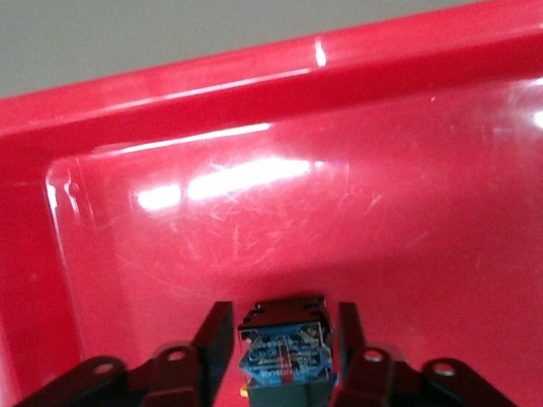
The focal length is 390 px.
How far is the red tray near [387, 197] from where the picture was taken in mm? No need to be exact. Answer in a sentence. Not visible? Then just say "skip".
Measured from the camera, the red tray near [387, 197] is 166 mm away.

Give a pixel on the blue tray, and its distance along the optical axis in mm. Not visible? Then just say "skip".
skip

